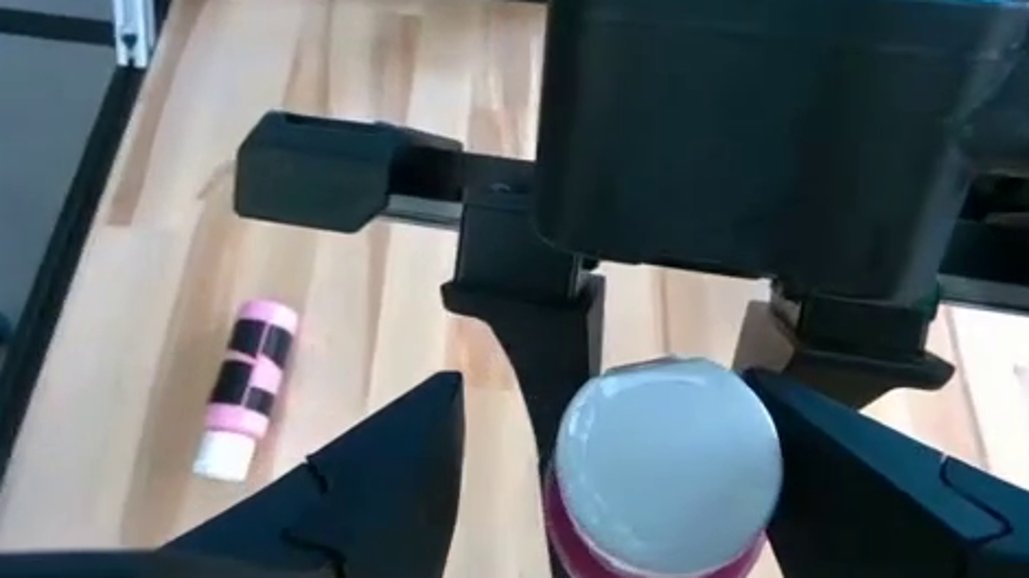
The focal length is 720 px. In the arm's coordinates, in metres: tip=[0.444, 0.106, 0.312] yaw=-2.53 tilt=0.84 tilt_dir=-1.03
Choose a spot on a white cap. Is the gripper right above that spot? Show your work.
White cap: at (226, 447)
Where the gripper would land: (619, 406)
Offset right in the picture: about -0.163 m
Offset up in the picture: about 0.063 m, after correcting for the viewing angle (in raw pixels, the point is below the landing spot)
Picture right, in the arm's axes = (cos(yaw), sin(yaw)) = (cos(-2.53), sin(-2.53)) = (-0.819, -0.574)
Picture up, in the arm's axes = (-sin(yaw), cos(yaw)) = (0.574, -0.819)
Move = offset right * picture right + offset up * picture up = -0.163 * (-0.819, -0.574) + 0.063 * (0.574, -0.819) = (0.170, 0.042) m
New position = tip + move = (0.444, 0.106) + (0.170, 0.042) = (0.614, 0.148) m
Length of the move = sqrt(0.170^2 + 0.042^2) = 0.175 m
Lined up (within 0.02 m)? 0.175 >= 0.02, so no
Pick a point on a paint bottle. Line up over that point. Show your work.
Paint bottle: at (263, 327)
Where the gripper would land: (619, 406)
Offset right in the picture: about -0.154 m
Offset up in the picture: about 0.131 m
Picture right, in the arm's axes = (cos(yaw), sin(yaw)) = (cos(-2.53), sin(-2.53)) = (-0.819, -0.574)
Picture up, in the arm's axes = (-sin(yaw), cos(yaw)) = (0.574, -0.819)
Move = offset right * picture right + offset up * picture up = -0.154 * (-0.819, -0.574) + 0.131 * (0.574, -0.819) = (0.201, -0.019) m
New position = tip + move = (0.444, 0.106) + (0.201, -0.019) = (0.645, 0.087) m
Length of the move = sqrt(0.201^2 + (-0.019)^2) = 0.202 m
Lined up already (within 0.02 m)? 0.202 >= 0.02, so no
